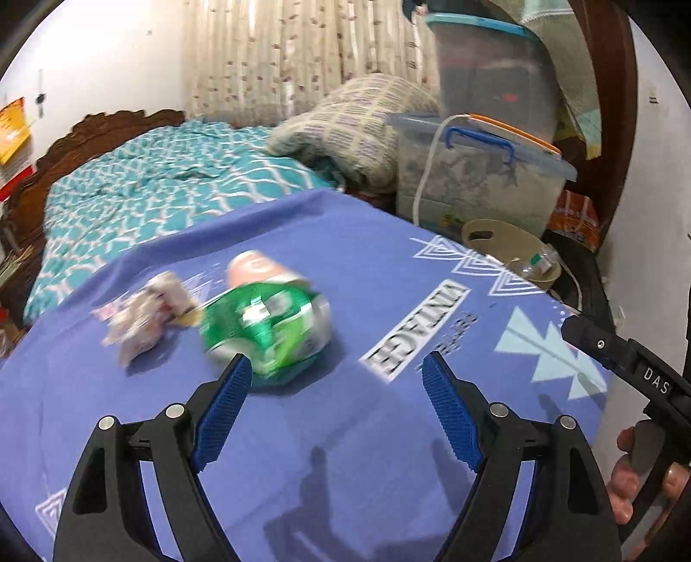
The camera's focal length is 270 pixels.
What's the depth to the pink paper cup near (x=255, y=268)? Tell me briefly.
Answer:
276 mm.
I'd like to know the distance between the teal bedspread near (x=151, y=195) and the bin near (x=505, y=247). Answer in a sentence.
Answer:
It comes to 1104 mm.
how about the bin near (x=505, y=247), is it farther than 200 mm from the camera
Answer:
yes
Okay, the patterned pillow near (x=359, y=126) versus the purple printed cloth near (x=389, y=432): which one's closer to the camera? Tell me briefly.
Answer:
The purple printed cloth, it seems.
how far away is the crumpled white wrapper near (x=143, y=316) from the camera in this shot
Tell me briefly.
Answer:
Looks like 211 mm.
